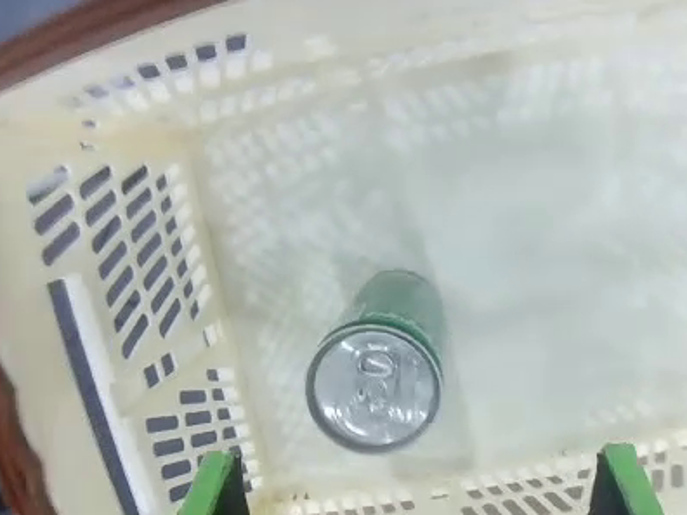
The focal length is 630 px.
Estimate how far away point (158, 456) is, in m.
0.261
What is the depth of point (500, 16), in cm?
23.1
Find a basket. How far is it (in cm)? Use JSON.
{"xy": [635, 115], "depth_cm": 31.8}
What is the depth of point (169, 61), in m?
0.191
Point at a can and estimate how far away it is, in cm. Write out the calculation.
Pixel: (373, 375)
Opposite edges: (313, 358), (442, 363)
Size in pixels = √((442 - 313)² + (363 - 358)²) = 129 px
Physical size ≈ 4.7 cm
Distance = focal length · physical size / size in pixels = 630 · 4.7 / 129 = 23.0 cm
